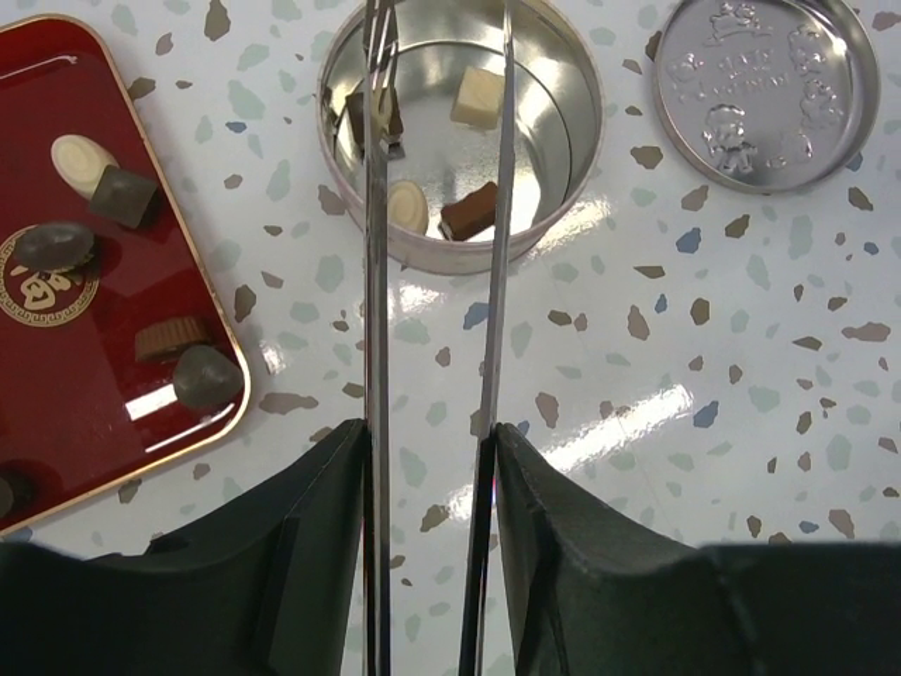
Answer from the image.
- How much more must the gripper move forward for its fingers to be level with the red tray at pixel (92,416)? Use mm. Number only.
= 84
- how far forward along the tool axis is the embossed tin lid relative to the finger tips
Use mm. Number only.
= 258
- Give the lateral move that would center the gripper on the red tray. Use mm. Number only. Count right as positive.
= -186
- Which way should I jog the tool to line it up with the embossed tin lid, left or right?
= right
